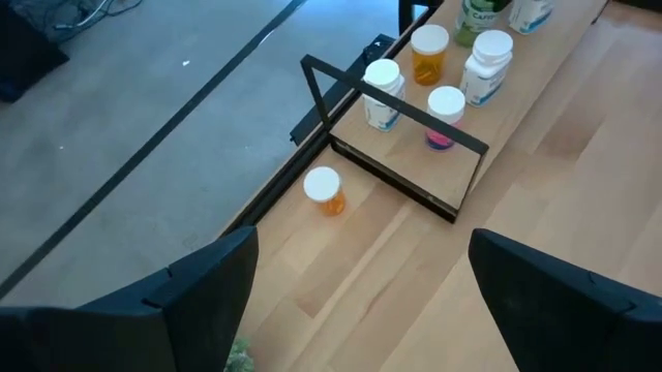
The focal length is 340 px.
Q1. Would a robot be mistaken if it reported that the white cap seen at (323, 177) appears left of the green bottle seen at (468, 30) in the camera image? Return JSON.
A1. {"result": "no"}

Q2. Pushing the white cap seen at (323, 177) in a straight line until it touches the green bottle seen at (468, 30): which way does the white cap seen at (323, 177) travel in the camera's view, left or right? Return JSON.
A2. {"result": "right"}

